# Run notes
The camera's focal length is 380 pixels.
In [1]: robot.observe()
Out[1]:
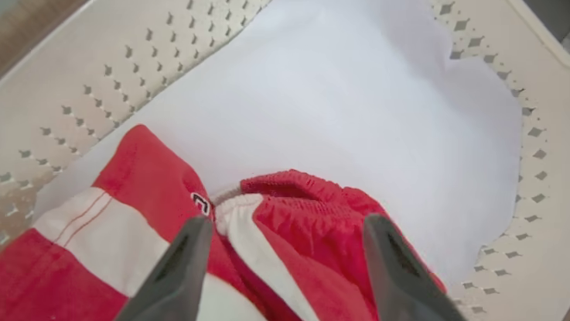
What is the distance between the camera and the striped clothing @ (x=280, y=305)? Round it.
The striped clothing @ (x=280, y=305) sits 15 cm from the camera.

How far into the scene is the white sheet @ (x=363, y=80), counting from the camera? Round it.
The distance from the camera to the white sheet @ (x=363, y=80) is 25 cm.

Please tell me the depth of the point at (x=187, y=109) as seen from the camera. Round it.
The distance between the camera and the point at (x=187, y=109) comes out to 23 cm.

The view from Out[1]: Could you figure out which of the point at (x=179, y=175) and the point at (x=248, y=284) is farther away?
Between the point at (x=179, y=175) and the point at (x=248, y=284), the one lying at greater depth is the point at (x=179, y=175).

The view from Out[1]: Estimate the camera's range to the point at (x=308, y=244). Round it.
The z-distance from the camera to the point at (x=308, y=244) is 17 cm.

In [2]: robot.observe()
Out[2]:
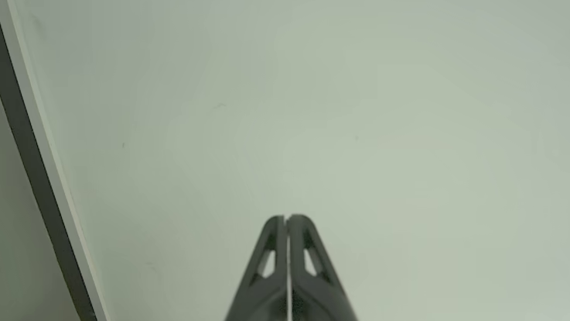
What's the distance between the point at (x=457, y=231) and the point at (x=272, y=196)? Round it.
The distance of the point at (x=457, y=231) from the point at (x=272, y=196) is about 37 cm.

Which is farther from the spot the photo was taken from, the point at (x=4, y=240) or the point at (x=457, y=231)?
Checking the point at (x=4, y=240) against the point at (x=457, y=231), the farther from the camera turns out to be the point at (x=457, y=231).

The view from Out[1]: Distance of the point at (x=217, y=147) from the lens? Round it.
In camera coordinates, the point at (x=217, y=147) has a depth of 23 cm.

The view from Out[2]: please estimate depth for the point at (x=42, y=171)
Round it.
The z-distance from the camera to the point at (x=42, y=171) is 68 cm.

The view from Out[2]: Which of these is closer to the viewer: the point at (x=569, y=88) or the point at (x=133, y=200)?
Of the point at (x=569, y=88) and the point at (x=133, y=200), the camera is closer to the point at (x=569, y=88).

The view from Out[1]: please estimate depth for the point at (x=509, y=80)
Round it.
In camera coordinates, the point at (x=509, y=80) has a depth of 22 cm.

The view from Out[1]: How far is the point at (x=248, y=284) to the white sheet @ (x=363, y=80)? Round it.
Measured point to point, the point at (x=248, y=284) and the white sheet @ (x=363, y=80) are 15 cm apart.

